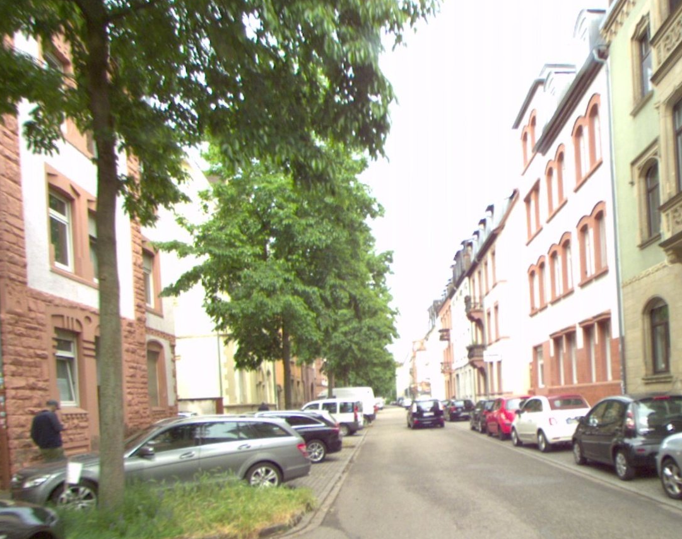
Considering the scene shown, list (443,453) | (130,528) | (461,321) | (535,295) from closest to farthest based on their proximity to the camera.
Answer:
1. (130,528)
2. (443,453)
3. (535,295)
4. (461,321)

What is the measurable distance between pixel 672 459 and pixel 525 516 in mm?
2128

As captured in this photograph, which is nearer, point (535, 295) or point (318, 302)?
point (318, 302)

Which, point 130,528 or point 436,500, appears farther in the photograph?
point 436,500

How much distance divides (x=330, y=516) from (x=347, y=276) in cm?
1419

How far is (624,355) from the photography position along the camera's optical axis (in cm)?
1586

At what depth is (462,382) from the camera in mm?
52314

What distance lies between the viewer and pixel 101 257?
7.84 metres

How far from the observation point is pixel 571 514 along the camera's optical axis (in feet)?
23.0

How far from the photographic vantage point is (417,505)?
338 inches

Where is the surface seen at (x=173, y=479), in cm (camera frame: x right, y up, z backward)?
(-255, -324, -895)

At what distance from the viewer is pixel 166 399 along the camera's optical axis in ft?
69.6

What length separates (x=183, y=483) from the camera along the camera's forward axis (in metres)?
9.03

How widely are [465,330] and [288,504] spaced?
143 feet

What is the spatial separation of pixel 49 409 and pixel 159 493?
7471mm

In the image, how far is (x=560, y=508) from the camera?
7470mm

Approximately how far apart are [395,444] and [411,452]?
3666 millimetres

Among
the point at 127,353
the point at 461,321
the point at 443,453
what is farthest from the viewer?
the point at 461,321

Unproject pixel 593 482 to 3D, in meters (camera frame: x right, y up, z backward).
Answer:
(4.53, -3.70, -9.17)

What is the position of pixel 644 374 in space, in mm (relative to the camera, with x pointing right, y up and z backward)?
(8366, -2724, -14505)

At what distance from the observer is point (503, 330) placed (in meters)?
33.7

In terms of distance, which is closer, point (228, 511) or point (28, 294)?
point (228, 511)

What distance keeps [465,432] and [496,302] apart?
1323cm
